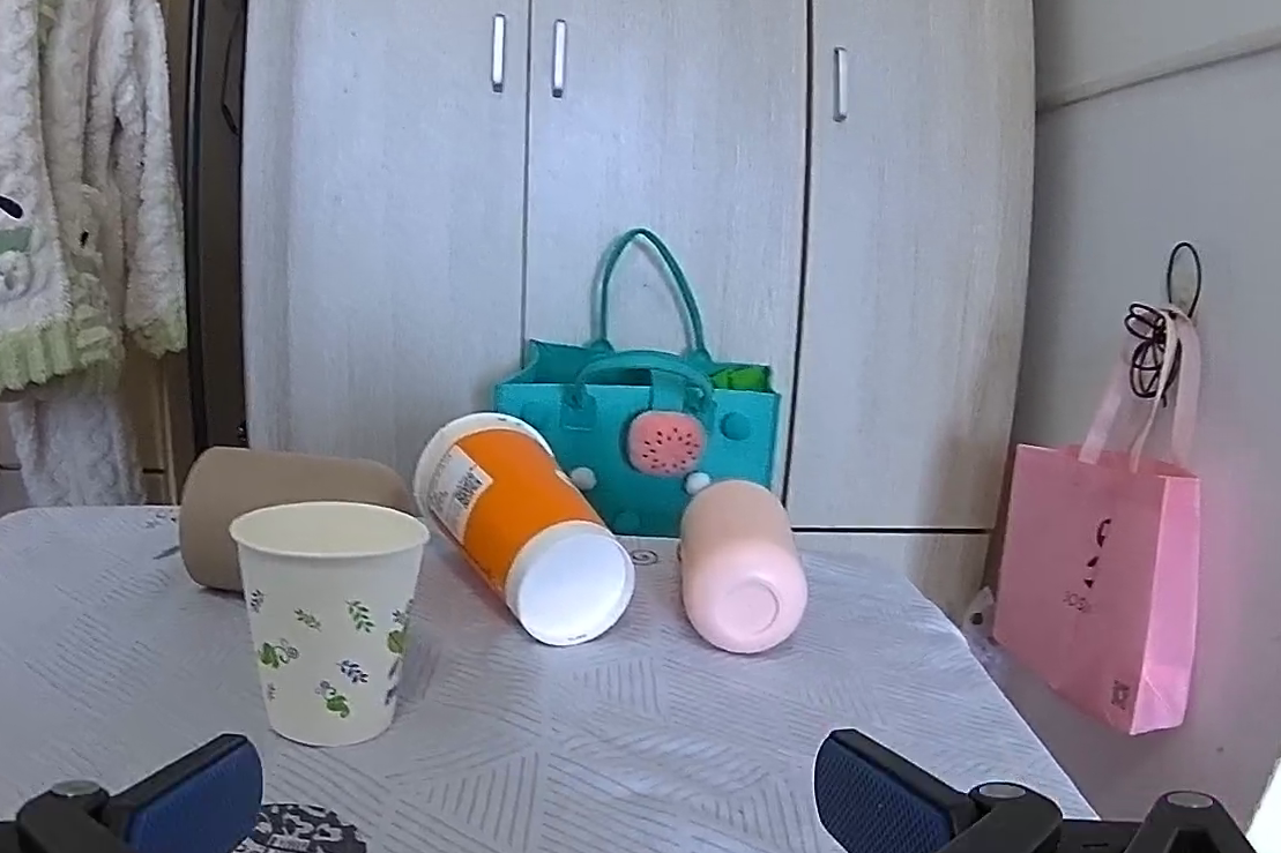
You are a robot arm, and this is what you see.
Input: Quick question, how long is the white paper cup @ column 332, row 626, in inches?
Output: 3.8 in
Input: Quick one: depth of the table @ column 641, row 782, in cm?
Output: 30.1 cm
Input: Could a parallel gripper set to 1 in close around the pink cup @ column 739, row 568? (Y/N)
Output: N
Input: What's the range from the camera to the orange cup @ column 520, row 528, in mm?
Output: 399 mm
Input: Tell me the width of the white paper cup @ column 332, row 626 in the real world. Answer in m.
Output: 0.060 m
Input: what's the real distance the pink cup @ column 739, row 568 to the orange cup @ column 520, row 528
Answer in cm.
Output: 10.3 cm
